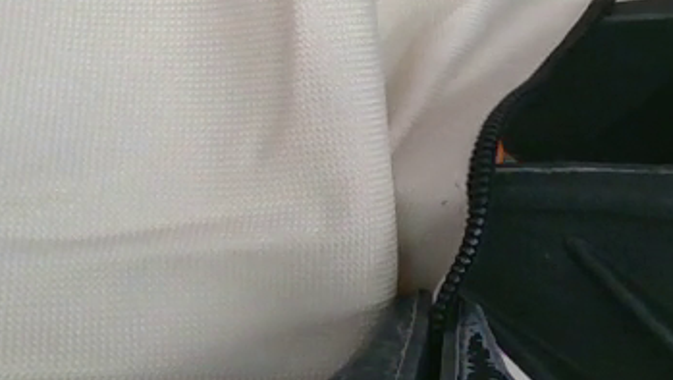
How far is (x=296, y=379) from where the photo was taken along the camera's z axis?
0.15 metres

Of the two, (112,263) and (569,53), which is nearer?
(112,263)

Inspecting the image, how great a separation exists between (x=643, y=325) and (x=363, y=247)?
0.05 metres

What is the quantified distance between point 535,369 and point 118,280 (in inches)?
2.92

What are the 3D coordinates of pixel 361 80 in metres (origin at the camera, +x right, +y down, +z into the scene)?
(0.005, -0.019, 0.148)

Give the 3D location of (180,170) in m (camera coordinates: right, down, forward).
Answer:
(-0.026, -0.003, 0.148)

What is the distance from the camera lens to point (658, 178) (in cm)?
13.7

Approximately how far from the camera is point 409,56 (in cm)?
17.5

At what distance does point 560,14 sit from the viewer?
19.1cm

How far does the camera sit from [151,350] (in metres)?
0.14

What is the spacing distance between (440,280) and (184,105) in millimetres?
54

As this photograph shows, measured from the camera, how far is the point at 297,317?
0.15m

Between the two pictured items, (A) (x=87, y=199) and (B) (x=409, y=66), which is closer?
(A) (x=87, y=199)

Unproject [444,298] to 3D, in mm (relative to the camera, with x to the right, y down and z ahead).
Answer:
(18, 18, 138)

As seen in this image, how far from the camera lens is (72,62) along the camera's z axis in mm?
145

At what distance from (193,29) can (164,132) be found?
0.060ft

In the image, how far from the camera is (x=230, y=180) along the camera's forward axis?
149mm

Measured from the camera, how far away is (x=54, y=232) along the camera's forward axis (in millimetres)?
143

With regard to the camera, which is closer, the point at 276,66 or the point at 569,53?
the point at 276,66

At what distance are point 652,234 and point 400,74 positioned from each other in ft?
0.20

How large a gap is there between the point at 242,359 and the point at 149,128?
42 millimetres
